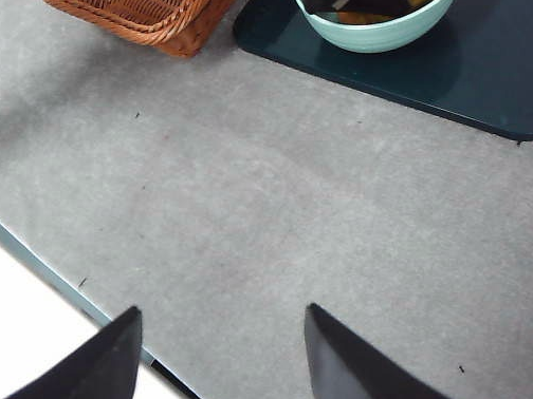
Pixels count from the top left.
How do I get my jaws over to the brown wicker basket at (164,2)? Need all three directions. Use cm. left: 5.6 cm, up: 8.9 cm, forward: 41.3 cm
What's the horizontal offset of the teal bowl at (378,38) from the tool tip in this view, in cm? right: 10.7 cm
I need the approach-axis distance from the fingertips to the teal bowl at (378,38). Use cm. around 24.3 cm
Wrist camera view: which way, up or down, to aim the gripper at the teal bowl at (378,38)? up
